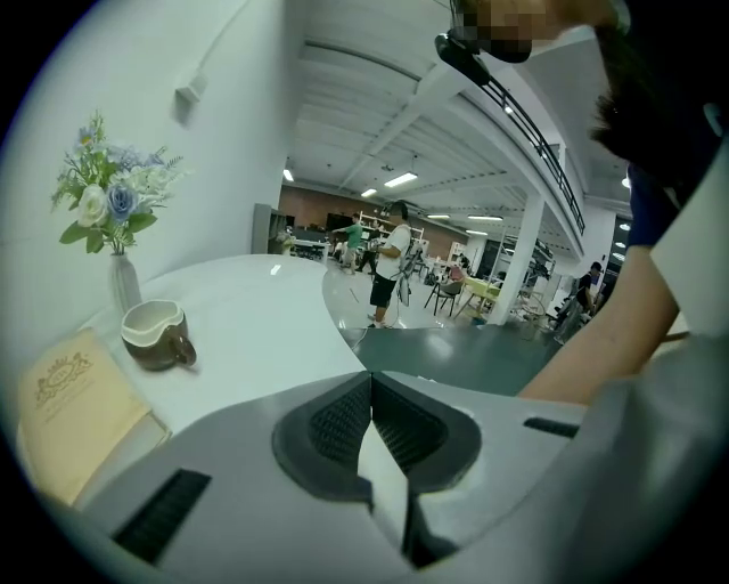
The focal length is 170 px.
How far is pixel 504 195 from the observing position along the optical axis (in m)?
2.92

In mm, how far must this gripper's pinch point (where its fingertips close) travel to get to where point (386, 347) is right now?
1526

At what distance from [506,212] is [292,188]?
587.4cm

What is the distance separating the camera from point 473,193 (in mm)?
3423

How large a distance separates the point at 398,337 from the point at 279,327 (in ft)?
5.20

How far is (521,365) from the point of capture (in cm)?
161.9

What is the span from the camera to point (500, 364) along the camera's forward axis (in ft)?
5.27

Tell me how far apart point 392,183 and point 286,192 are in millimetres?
3059

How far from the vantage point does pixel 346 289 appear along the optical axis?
3234 mm

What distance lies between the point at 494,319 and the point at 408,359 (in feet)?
7.42

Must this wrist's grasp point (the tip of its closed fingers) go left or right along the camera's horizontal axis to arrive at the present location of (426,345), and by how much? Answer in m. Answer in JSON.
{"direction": "right", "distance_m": 0.616}

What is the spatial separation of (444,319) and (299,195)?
16.081 feet

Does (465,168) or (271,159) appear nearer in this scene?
(271,159)

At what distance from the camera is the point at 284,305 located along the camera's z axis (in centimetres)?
39.2

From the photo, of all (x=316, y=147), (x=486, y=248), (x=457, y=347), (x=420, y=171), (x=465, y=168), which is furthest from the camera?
(x=486, y=248)

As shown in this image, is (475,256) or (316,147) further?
(475,256)

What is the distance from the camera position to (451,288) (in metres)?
3.08

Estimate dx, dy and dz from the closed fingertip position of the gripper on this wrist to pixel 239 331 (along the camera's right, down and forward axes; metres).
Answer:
(-0.237, 0.022, 0.152)

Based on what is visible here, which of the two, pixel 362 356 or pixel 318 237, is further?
pixel 318 237

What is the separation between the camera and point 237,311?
311mm

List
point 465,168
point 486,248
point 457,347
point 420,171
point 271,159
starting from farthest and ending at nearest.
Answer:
1. point 486,248
2. point 420,171
3. point 465,168
4. point 457,347
5. point 271,159

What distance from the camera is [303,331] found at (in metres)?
0.32

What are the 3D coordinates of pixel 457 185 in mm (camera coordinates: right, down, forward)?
(1936, -2249, 3146)

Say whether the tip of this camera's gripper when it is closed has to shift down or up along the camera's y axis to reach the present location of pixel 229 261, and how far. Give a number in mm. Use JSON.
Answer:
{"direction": "up", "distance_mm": 166}

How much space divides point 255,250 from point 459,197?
4790 mm

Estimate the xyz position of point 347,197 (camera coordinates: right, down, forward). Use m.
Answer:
(-0.576, -2.667, 4.657)

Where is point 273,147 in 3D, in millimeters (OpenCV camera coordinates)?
(-842, -1273, 1171)
